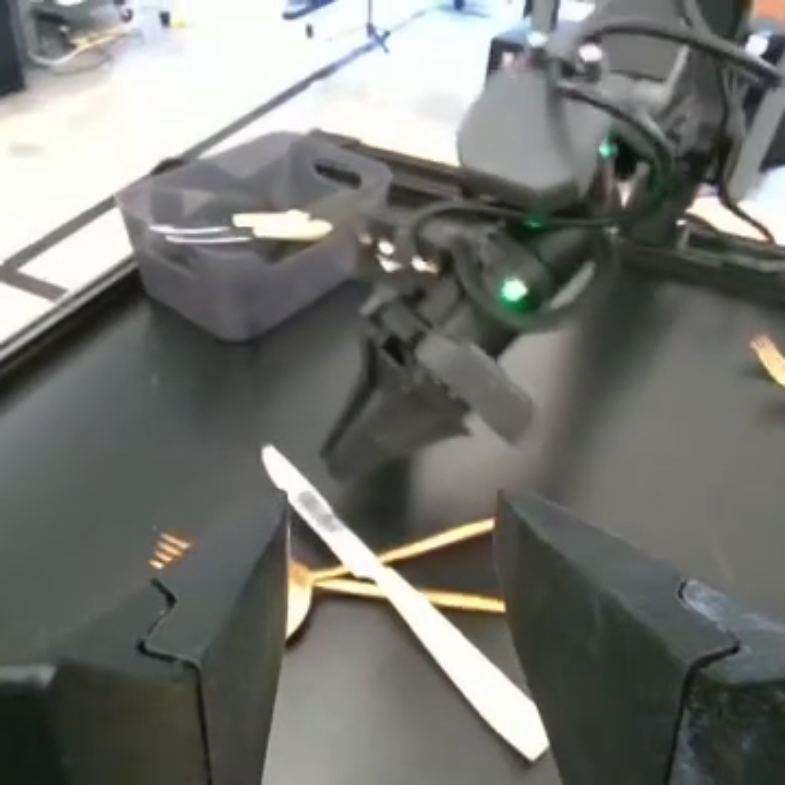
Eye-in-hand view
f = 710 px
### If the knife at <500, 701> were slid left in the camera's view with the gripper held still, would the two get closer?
Yes.

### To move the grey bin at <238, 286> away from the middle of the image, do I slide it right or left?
Left.

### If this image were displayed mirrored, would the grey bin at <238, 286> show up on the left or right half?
Right.

